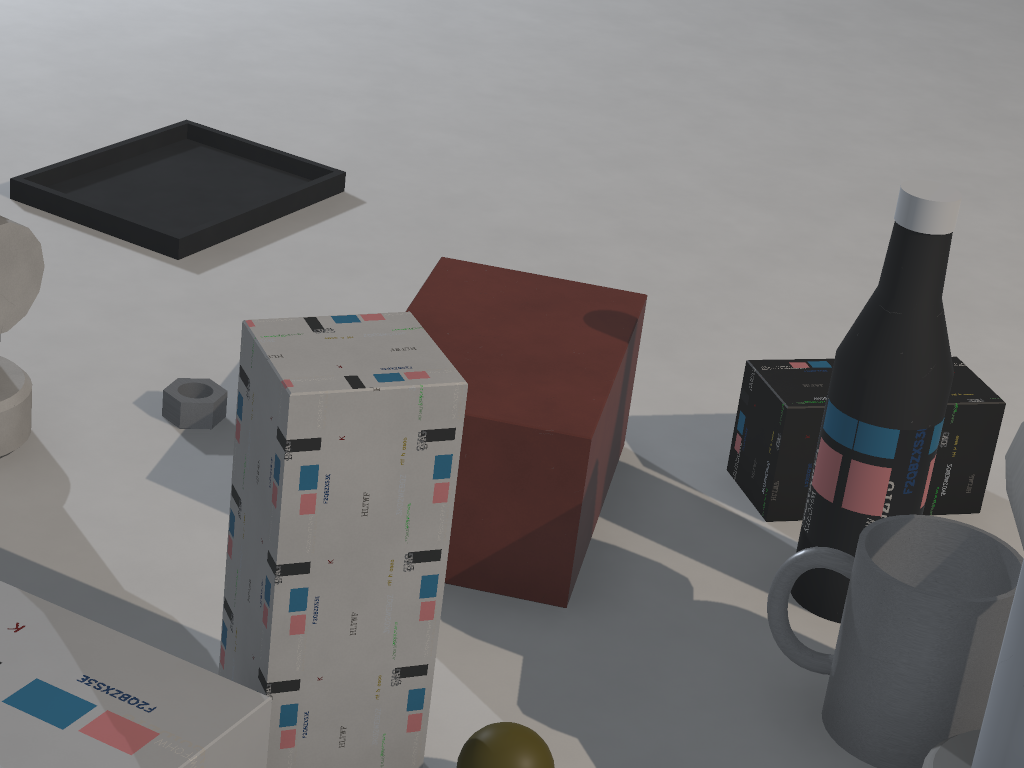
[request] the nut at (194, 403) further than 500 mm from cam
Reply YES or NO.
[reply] YES
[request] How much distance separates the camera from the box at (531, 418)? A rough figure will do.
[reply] About 1060 mm
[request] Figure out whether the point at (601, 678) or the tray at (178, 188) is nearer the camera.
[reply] The point at (601, 678)
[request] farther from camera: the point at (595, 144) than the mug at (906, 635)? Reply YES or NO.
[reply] YES
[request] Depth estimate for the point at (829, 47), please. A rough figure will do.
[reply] About 2123 mm
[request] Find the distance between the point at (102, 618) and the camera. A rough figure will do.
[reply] About 1032 mm
